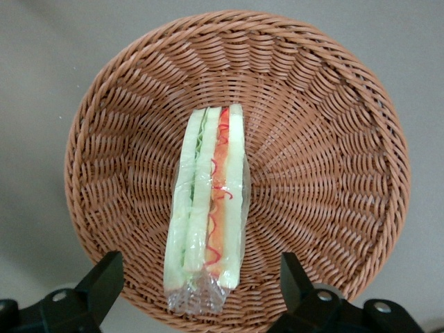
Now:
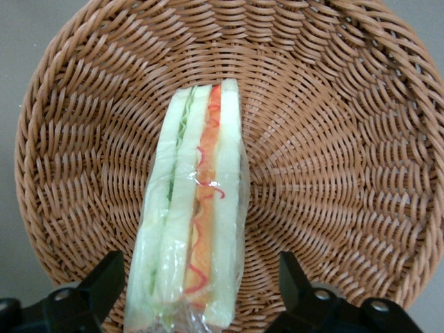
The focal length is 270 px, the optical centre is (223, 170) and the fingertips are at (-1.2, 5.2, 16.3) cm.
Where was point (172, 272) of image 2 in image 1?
[198, 250]
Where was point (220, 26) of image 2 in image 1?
[228, 60]
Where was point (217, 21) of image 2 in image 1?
[226, 57]
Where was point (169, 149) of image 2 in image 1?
[190, 160]
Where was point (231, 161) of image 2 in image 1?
[237, 171]
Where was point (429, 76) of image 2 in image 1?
[387, 110]
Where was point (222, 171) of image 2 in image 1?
[230, 178]
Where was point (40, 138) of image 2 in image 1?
[85, 148]
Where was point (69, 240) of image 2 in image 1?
[104, 228]
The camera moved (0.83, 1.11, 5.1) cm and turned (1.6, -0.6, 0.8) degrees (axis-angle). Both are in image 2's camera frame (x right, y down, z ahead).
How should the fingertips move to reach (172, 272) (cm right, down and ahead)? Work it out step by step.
Same point in image 1: (198, 250)
Lens distortion: small
Without the rotation = (198, 250) rotated by (-1.6, 0.6, -0.8) degrees = (202, 259)
Disparity in x = 202 - 172 = 30 px
Pixels from centre = 202 - 223 = -21 px
Depth = (focal length * move right - pixels from centre * move ahead) / disparity = (270 * 0.83 - (-21) * 5.1) / 30 = (224.1 - (-107.1)) / 30 = 331.2 / 30 = 11.0 cm
Right of the camera = (x - centre x) * depth / focal length = (172 - 223) * 11.0 / 270 = -2.1 cm
Down from the camera = (y - centre y) * depth / focal length = (272 - 170) * 11.0 / 270 = 4.2 cm
From the fingertips = (right, down, depth) - fingertips = (-2.1, 4.2, 11.0) - (-1.2, 5.2, 16.3) = (-0.9, -1.0, -5.3) cm
Would the fingertips close on that exact spot? no
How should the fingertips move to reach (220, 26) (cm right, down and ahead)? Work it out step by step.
Same point in image 1: (228, 60)
Lens distortion: small
Without the rotation = (228, 60) rotated by (-1.6, 0.6, -0.8) degrees = (229, 69)
Disparity in y = 69 - 26 = 43 px
Pixels from centre = 69 - 170 = -101 px
Depth = (focal length * move down - pixels from centre * move ahead) / disparity = (270 * 1.11 - (-101) * 5.1) / 43 = (299.7 - (-515.1)) / 43 = 814.8 / 43 = 18.9 cm
Right of the camera = (x - centre x) * depth / focal length = (220 - 223) * 18.9 / 270 = -0.2 cm
Down from the camera = (y - centre y) * depth / focal length = (26 - 170) * 18.9 / 270 = -10.1 cm
From the fingertips = (right, down, depth) - fingertips = (-0.2, -10.1, 18.9) - (-1.2, 5.2, 16.3) = (1.0, -15.3, 2.6) cm
Would the fingertips close on that exact spot? no
